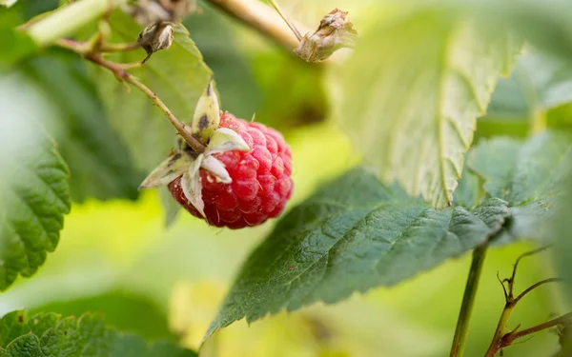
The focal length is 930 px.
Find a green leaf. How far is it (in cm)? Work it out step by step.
Pixel: (353, 246)
Edge pixels: (213, 323), (501, 200)
Size in pixels = √((501 - 213)² + (323 - 200)²) = 313 px
Physical size ≈ 4.8 cm
Distance from the camera = focal length · physical size / size in pixels = 930 · 4.8 / 313 = 14.3 cm
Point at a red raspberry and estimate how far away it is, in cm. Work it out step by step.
Pixel: (247, 177)
Edge pixels: (208, 221), (282, 137)
Size in pixels = √((282 - 208)² + (221 - 137)²) = 112 px
Physical size ≈ 1.8 cm
Distance from the camera = focal length · physical size / size in pixels = 930 · 1.8 / 112 = 14.9 cm
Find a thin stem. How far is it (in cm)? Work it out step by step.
Pixel: (151, 95)
Edge pixels: (92, 53), (204, 148)
Size in pixels = √((204 - 92)² + (148 - 53)²) = 147 px
Physical size ≈ 2.2 cm
Distance from the camera = focal length · physical size / size in pixels = 930 · 2.2 / 147 = 13.9 cm
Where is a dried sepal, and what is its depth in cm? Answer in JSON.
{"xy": [194, 186], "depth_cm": 14.0}
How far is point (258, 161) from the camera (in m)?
0.147
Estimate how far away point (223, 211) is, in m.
0.147
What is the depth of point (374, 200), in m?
0.161
